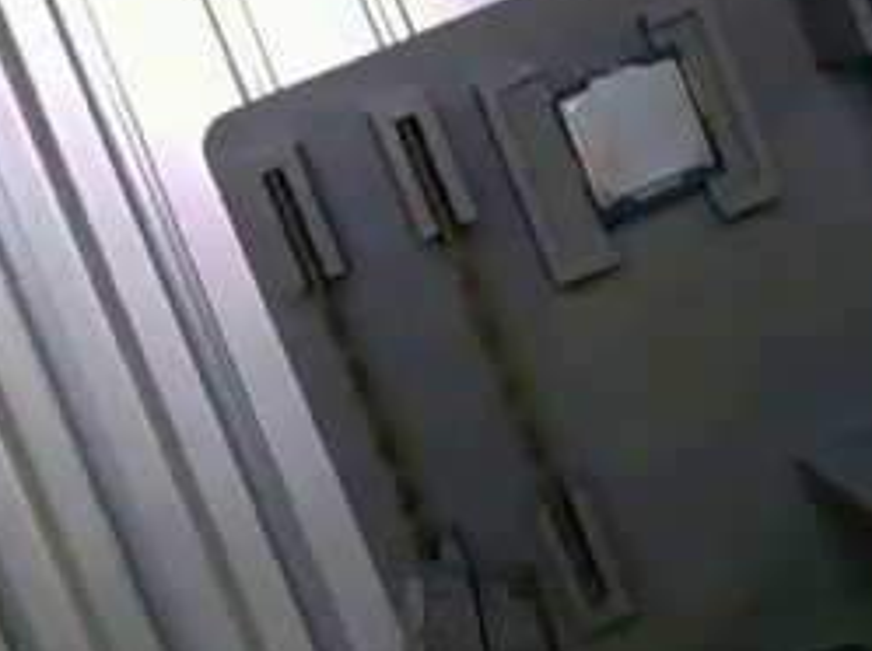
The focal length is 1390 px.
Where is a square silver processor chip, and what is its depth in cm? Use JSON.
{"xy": [635, 134], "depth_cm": 35.5}
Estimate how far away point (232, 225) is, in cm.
36.7
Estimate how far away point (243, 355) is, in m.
0.374
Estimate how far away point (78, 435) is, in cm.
37.6
